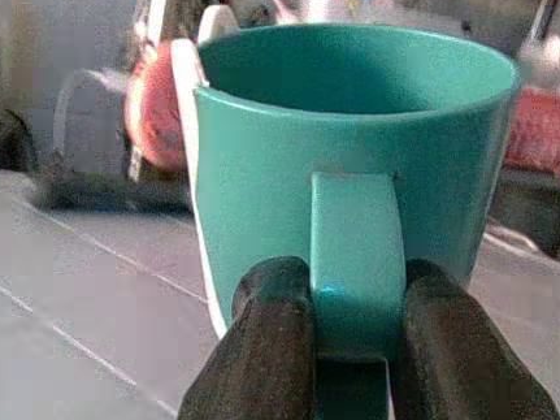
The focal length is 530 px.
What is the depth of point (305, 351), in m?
0.068
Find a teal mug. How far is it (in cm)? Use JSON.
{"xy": [344, 143], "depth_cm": 9.5}
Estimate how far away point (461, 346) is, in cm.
6.7
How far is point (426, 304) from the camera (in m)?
0.075
